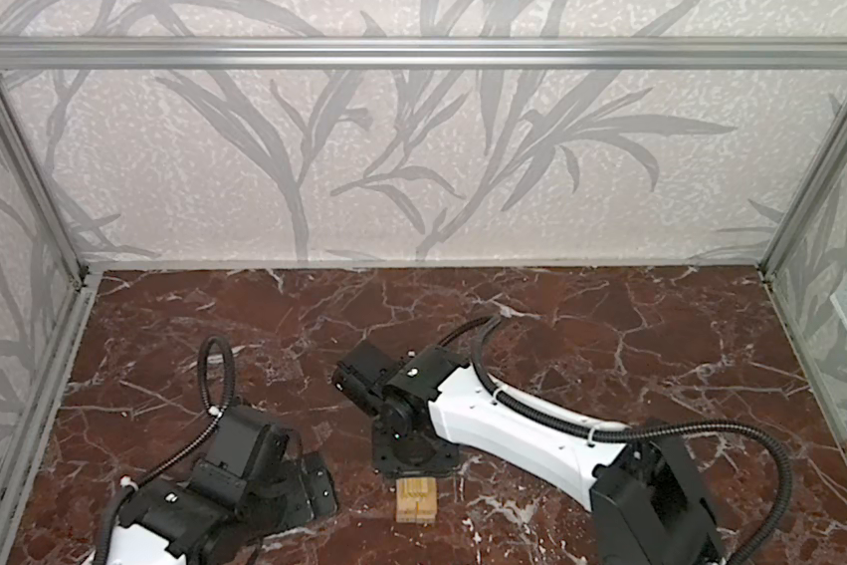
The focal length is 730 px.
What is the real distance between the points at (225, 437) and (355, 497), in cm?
37.3
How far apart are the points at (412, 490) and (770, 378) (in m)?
0.591
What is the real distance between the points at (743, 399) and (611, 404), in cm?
19.5
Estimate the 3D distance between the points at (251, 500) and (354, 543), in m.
0.299
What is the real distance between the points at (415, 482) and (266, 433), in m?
0.327
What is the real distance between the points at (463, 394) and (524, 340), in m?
0.500
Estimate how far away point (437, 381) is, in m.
0.688
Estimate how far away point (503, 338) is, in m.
1.150
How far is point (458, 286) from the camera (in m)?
1.225
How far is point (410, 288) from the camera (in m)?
1.216
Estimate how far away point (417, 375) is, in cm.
70.2
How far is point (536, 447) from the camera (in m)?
0.611
